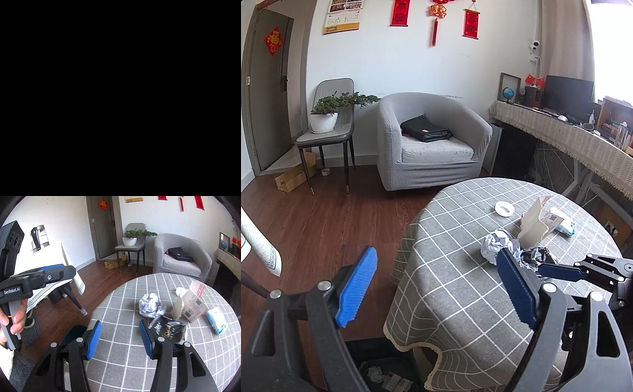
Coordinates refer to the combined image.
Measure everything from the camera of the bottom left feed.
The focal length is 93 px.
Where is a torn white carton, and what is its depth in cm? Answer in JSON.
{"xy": [190, 304], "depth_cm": 14.1}
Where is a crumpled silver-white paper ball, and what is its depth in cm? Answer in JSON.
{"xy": [150, 306], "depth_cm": 16.8}
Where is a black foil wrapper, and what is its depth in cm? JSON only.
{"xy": [169, 329], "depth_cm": 14.4}
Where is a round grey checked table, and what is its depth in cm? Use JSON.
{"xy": [123, 347], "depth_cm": 14.7}
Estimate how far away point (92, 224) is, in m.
1.64
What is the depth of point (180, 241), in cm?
96.0
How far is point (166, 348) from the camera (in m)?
0.06
